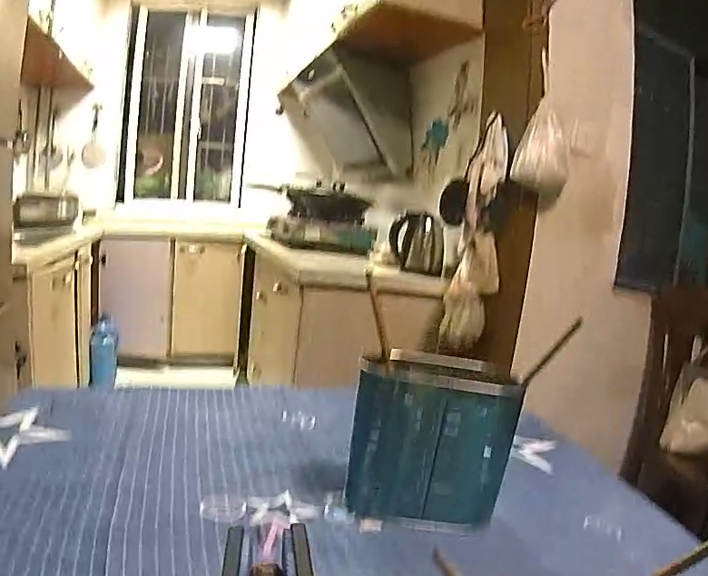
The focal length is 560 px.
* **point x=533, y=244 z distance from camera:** 152 cm
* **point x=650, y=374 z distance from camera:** 174 cm
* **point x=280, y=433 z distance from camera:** 64 cm
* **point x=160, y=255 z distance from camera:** 288 cm
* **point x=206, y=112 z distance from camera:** 338 cm
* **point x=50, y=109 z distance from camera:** 289 cm
